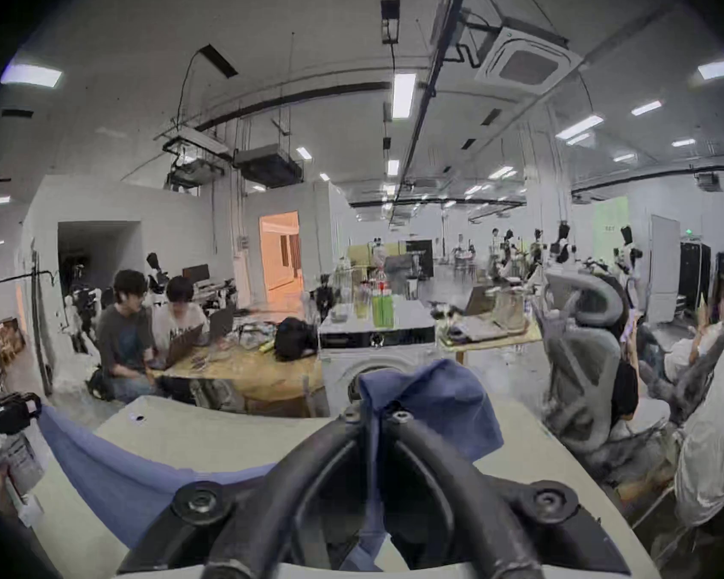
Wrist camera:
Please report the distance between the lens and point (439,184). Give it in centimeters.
I'd say 778.3cm.
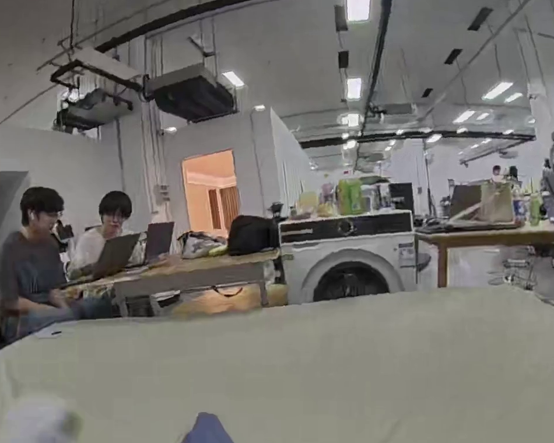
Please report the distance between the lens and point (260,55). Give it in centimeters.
I'd say 764.9cm.
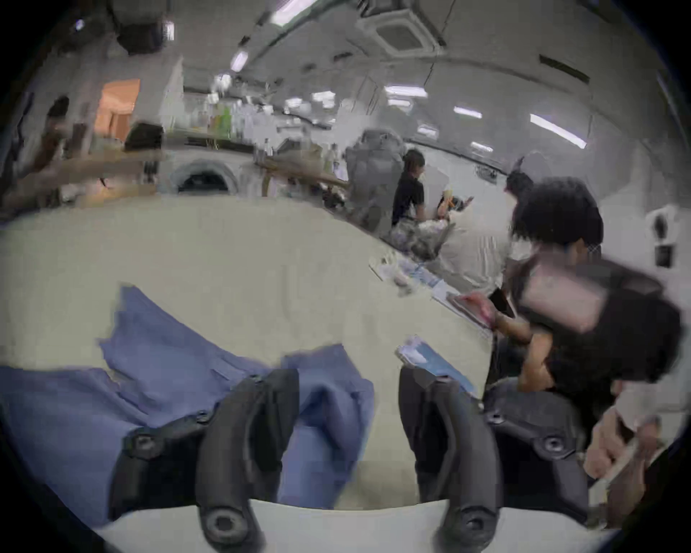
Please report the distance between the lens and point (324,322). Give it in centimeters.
I'd say 33.1cm.
